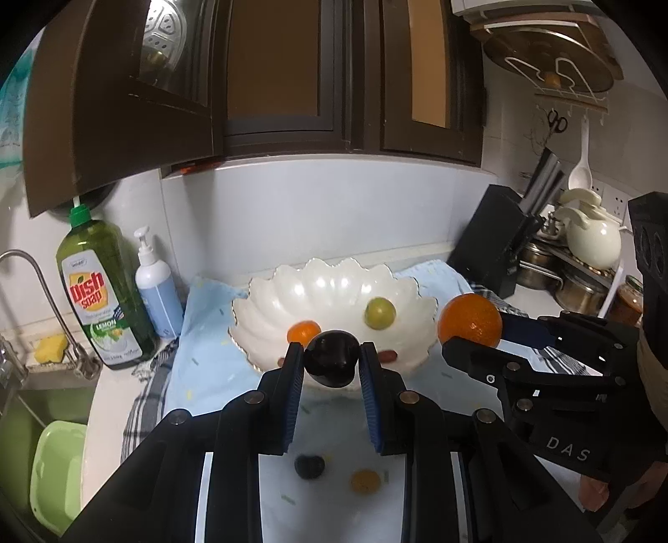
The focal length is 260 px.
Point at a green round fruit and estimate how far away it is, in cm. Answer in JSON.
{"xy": [379, 313], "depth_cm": 37.1}
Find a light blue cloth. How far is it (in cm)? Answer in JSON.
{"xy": [212, 372], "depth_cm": 31.4}
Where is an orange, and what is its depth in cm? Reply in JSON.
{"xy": [469, 315], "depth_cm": 13.5}
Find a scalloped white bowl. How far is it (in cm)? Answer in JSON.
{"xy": [332, 296], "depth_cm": 44.8}
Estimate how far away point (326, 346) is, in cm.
11.7
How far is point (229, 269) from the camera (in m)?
0.421
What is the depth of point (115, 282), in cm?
25.2
